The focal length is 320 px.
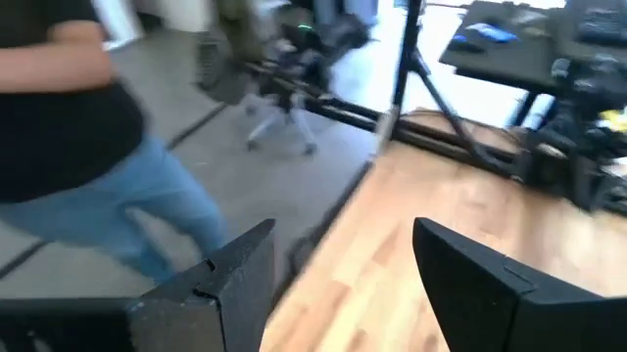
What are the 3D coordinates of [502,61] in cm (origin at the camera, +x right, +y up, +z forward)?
(58.6, 37.1, 101.0)

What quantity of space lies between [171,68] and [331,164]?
207.1cm

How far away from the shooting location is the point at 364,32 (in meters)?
0.990

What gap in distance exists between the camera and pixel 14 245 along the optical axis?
1.673m

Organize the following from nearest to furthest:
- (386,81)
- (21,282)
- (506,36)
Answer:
(506,36)
(21,282)
(386,81)

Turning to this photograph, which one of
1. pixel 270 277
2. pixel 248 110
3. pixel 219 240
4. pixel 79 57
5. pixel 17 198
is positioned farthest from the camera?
pixel 248 110

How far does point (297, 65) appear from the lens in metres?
0.763

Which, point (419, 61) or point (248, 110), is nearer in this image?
point (419, 61)

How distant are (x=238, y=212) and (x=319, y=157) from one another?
24.30 inches

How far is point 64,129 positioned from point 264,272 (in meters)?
0.830

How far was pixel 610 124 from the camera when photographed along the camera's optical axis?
0.465 m

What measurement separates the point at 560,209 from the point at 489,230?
18.0 cm

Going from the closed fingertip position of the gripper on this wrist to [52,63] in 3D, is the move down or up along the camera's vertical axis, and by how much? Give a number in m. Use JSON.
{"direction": "up", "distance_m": 0.221}

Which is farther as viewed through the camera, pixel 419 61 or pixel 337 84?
pixel 337 84

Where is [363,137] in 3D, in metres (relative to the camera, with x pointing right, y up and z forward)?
(0.302, 0.266, 2.154)

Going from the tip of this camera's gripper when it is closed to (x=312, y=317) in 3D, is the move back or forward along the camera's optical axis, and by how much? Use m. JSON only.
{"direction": "forward", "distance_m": 0.438}

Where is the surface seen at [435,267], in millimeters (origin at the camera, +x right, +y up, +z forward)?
(33, -26, 89)

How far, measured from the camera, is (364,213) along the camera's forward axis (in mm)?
697

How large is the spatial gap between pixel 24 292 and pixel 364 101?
2263 mm

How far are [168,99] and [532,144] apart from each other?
273.4 centimetres

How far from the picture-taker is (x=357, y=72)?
8.902 ft

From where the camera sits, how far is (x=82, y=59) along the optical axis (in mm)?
594

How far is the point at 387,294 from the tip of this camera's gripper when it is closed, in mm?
513

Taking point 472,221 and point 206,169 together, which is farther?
point 206,169

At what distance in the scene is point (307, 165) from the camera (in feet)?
6.508

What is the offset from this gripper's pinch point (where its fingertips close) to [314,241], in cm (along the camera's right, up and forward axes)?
(-2.0, -11.4, 54.4)

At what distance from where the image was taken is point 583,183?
0.498 meters
